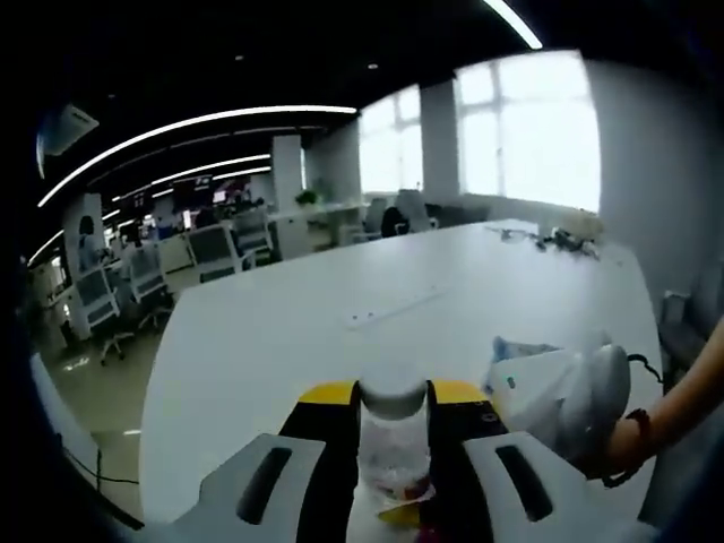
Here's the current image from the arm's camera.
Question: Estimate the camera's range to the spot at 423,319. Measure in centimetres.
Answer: 48.0 cm.

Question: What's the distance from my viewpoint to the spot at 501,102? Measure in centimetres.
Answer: 192.4 cm.

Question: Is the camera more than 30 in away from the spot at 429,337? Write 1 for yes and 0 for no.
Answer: 0

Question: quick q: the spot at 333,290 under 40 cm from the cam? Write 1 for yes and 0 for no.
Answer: 0

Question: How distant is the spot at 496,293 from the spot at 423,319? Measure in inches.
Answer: 8.9 in.

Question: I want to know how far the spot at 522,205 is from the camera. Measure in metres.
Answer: 2.168 m.

